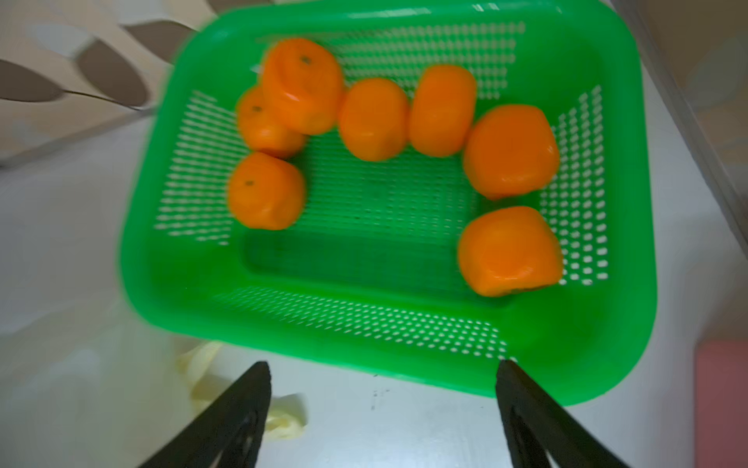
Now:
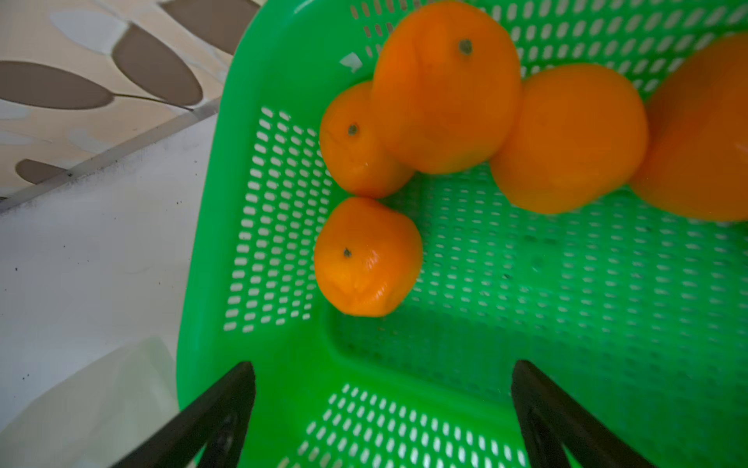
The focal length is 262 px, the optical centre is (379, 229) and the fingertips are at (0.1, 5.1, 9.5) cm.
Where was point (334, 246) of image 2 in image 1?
[240, 179]
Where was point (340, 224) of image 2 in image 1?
[246, 166]
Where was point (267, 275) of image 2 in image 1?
[192, 201]
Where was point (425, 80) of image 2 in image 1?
[286, 77]
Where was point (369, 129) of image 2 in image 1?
[266, 109]
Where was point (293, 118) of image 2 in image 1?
[216, 101]
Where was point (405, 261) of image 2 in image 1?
[289, 190]
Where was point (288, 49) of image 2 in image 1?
[216, 60]
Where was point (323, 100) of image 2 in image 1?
[238, 92]
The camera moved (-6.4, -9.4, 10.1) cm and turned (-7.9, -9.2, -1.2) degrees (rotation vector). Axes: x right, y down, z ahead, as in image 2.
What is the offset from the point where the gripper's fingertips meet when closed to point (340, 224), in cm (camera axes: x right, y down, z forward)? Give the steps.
In image 1: (246, 166)
Lens distortion: small, but non-square pixels can throw off triangulation
Depth by eye ≈ 16.7 cm
Right of the camera = (x - centre x) * depth / focal length = (340 - 379) * 16.7 / 262 = -2.5 cm
Down from the camera = (y - centre y) * depth / focal length = (224 - 229) * 16.7 / 262 = -0.3 cm
From the fingertips = (right, down, depth) - fingertips = (-2.5, -0.3, 16.7) - (0.1, 5.1, 9.5) = (-2.6, -5.4, 7.2) cm
Between the fingers? no
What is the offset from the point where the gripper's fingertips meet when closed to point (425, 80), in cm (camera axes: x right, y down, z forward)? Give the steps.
In image 1: (286, 77)
Lens distortion: small
With the camera's turn undone = (286, 77) rotated by (7.9, 9.2, 1.2) degrees = (328, 31)
Parallax in x = 328 - 425 = -97 px
Pixels from centre = 328 - 379 = -51 px
Depth = (focal length * move right - pixels from centre * move ahead) / parallax = (262 * (-6.4) - (-51) * 10.1) / (-97) = (-1676.8 - (-515.1)) / (-97) = -1161.7 / (-97) = 12.0 cm
Right of the camera ≈ 2.1 cm
Down from the camera ≈ -6.4 cm
From the fingertips = (right, down, depth) - fingertips = (2.1, -6.4, 12.0) - (0.1, 5.1, 9.5) = (2.0, -11.5, 2.5) cm
Between the fingers? no
